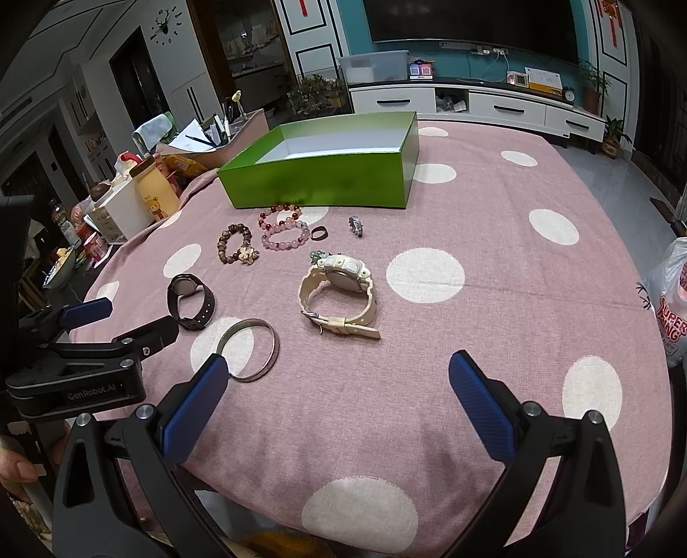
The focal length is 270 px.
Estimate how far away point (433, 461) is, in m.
0.130
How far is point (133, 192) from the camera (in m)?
0.423
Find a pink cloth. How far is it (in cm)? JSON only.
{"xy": [356, 444], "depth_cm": 14.9}
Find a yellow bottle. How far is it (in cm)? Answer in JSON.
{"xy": [153, 189], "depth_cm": 41.9}
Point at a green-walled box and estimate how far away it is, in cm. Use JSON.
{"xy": [347, 159], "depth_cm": 27.7}
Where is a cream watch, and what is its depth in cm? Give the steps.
Pixel: (344, 272)
Endpoints: (331, 254), (342, 334)
Apparent span = √((342 - 331)² + (334 - 254)²) = 81 px
Actual span ≈ 6.4 cm
Distance from the camera = focal length × actual span / apparent span = 270 × 6.4 / 81 = 21.3 cm
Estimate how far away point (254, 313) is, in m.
0.244
